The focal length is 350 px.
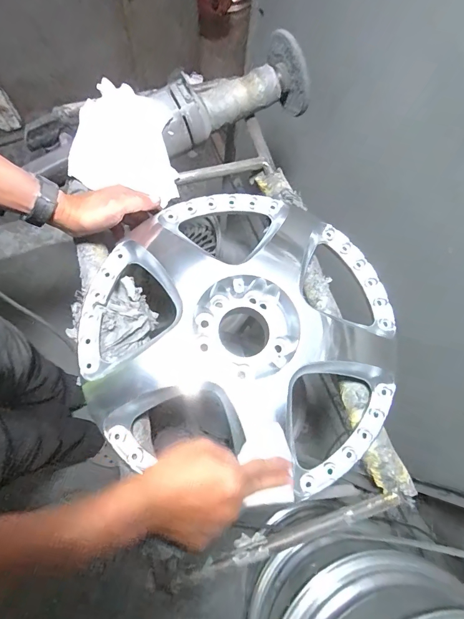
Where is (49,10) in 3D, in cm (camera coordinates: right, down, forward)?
(-60.2, -98.4, 114.1)

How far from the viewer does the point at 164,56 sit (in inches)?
51.64

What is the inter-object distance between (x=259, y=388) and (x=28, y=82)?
1318mm

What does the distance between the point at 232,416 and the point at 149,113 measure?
456mm

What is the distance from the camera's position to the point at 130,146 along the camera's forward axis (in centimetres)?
52.9

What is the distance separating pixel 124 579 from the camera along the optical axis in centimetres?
101.1

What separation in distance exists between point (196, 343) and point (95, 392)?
14.2cm

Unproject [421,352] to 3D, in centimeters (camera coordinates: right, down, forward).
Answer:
(43.5, 9.8, 79.4)

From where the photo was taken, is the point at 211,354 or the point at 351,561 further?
the point at 351,561

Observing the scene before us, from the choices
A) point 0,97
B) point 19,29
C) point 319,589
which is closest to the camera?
point 319,589

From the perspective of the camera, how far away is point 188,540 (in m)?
0.327

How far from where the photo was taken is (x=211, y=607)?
998mm

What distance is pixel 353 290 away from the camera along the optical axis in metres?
0.535

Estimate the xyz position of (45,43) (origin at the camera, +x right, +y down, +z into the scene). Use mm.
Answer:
(-617, -882, 1146)

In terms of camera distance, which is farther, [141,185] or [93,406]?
[141,185]

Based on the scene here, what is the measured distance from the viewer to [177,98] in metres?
0.525

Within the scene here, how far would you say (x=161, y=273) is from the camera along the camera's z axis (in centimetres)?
46.2

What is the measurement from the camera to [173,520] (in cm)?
31.6

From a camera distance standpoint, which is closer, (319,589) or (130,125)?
(130,125)

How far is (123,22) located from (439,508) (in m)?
1.897

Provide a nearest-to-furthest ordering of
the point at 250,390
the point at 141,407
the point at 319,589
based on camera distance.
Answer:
the point at 141,407, the point at 250,390, the point at 319,589

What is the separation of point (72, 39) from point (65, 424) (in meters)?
1.298

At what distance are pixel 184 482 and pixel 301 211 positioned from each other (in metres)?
0.424
